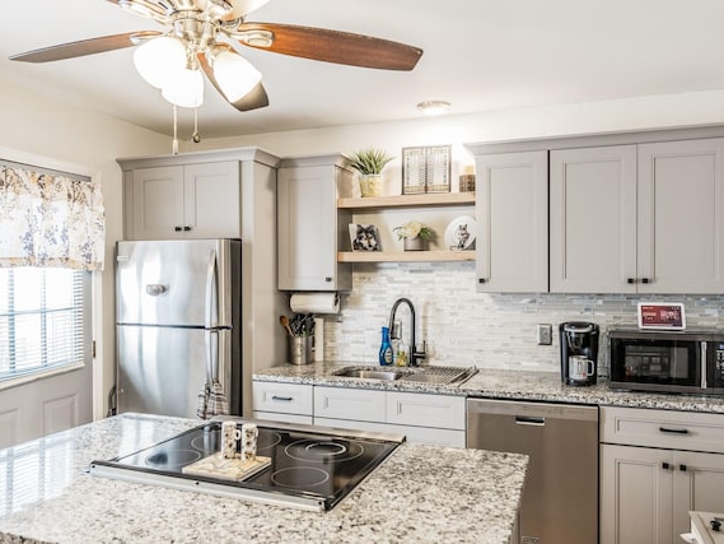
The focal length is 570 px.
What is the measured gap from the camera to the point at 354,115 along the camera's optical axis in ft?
11.6

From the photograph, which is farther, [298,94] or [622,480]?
[298,94]

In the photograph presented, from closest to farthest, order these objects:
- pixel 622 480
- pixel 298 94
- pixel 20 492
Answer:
1. pixel 20 492
2. pixel 622 480
3. pixel 298 94

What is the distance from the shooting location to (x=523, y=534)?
276 cm

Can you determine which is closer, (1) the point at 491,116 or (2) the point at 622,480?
(2) the point at 622,480

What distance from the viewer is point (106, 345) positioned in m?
3.50

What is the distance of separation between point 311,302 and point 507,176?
1.42 m

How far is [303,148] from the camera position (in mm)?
3880

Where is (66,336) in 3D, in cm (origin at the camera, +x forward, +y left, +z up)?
(327, 170, -37)

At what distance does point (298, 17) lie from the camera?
218cm

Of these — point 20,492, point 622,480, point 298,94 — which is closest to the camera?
point 20,492

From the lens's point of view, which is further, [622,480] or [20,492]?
[622,480]

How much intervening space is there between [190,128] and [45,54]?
6.97 ft

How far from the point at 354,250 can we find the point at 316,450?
6.32 feet

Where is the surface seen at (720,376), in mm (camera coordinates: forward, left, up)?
(2642, -1665, -484)

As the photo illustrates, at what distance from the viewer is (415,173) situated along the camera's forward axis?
11.3ft

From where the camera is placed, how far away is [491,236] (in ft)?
10.4

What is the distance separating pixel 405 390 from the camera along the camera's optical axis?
9.80 ft

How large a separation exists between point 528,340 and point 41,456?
8.40 feet

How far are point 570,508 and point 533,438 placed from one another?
36 cm

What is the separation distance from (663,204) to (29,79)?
3.26 m

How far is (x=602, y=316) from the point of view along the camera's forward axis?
324 centimetres

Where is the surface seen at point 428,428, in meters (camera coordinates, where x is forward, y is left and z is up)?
(2.96, -0.34, -0.81)
